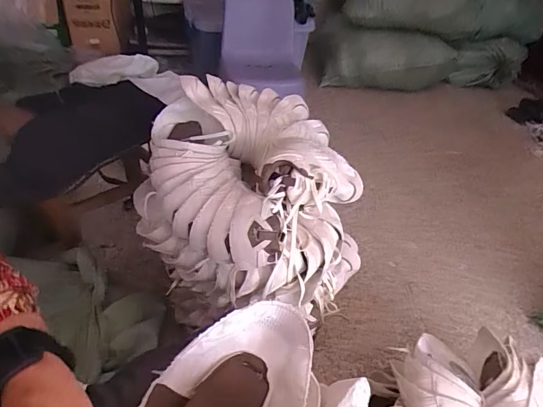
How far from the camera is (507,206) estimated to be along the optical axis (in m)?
1.47

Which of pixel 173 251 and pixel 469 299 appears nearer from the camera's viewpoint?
pixel 173 251

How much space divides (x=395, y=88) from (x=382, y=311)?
130.4 cm

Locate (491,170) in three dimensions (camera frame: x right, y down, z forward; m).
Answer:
(0.971, -0.146, 1.657)

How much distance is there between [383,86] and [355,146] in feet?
1.71

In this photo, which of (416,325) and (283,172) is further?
(416,325)

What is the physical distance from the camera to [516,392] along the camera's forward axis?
2.227 feet

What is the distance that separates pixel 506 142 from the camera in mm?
1871

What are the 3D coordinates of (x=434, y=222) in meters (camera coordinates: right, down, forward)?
(0.588, 0.069, 1.361)

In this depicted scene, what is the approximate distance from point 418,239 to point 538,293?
0.39 metres

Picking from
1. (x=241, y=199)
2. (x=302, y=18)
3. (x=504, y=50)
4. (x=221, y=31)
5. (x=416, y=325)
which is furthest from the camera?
(x=504, y=50)

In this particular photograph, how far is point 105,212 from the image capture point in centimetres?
124.7

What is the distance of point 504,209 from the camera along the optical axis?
1.45 meters

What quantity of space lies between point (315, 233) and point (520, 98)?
6.391 ft

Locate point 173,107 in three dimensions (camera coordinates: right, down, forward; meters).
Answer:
(-0.213, -0.210, 0.842)

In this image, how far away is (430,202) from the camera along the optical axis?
1.43 m

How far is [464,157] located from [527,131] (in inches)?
20.73

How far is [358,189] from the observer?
0.72 m

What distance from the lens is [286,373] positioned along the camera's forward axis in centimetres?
39.7

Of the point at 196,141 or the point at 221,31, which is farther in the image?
the point at 221,31

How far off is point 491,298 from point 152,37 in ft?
5.99

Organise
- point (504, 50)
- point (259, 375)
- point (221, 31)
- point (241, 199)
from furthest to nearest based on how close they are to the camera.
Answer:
point (504, 50), point (221, 31), point (241, 199), point (259, 375)

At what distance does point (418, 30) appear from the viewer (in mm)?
1755
